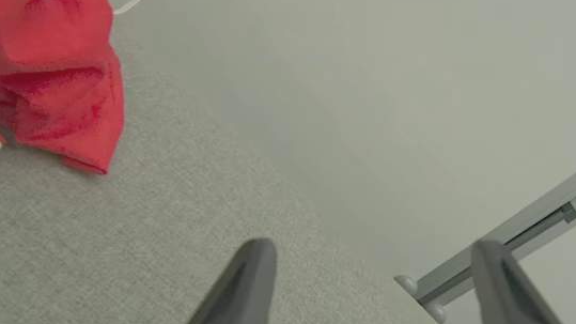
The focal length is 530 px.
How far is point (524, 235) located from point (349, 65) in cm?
33.8

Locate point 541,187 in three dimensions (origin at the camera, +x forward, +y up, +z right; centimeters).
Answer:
(65.5, -3.2, 33.8)

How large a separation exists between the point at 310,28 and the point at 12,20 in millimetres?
495

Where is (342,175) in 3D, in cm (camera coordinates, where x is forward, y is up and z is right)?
(73.3, -2.1, 7.7)

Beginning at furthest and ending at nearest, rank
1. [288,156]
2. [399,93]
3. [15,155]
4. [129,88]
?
[288,156] → [399,93] → [129,88] → [15,155]

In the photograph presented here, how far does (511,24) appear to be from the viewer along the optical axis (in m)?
0.60

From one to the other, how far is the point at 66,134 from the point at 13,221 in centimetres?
5.1

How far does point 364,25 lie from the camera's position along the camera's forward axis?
2.152 feet

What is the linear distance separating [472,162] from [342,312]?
398mm

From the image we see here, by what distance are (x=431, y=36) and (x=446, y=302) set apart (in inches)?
15.51

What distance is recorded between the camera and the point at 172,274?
0.27m

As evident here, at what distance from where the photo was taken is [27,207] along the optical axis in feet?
0.81

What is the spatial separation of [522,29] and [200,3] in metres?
0.40

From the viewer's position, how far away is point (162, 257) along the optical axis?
10.88 inches

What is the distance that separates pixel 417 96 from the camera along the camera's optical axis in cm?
66.6

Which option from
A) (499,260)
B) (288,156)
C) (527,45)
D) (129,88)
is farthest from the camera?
(288,156)

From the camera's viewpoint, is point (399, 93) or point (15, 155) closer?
point (15, 155)

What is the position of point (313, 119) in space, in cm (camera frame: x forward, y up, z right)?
(71.8, 5.6, 3.7)

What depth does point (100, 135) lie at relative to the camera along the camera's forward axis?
0.931 feet

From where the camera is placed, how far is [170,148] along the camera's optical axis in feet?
1.15

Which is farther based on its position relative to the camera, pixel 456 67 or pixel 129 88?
pixel 456 67

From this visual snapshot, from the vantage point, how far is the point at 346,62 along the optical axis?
678mm
